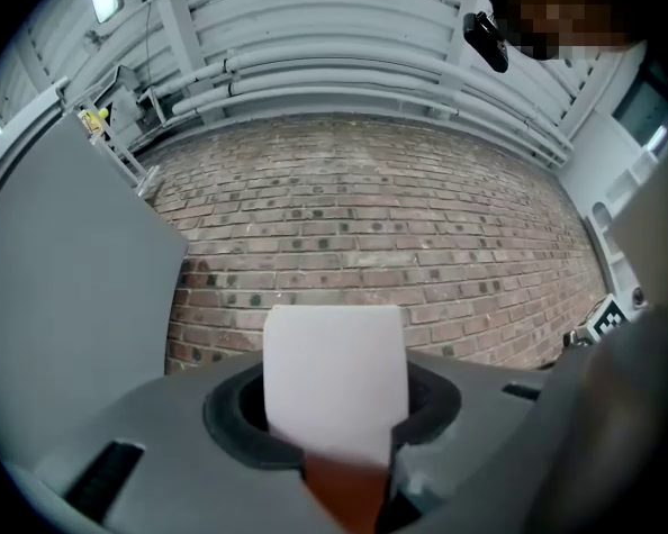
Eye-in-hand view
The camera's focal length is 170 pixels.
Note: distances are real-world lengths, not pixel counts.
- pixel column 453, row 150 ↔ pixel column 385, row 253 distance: 94.0 centimetres.
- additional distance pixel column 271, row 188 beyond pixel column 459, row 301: 13.7 centimetres.
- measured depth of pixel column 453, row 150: 80.1 centimetres.
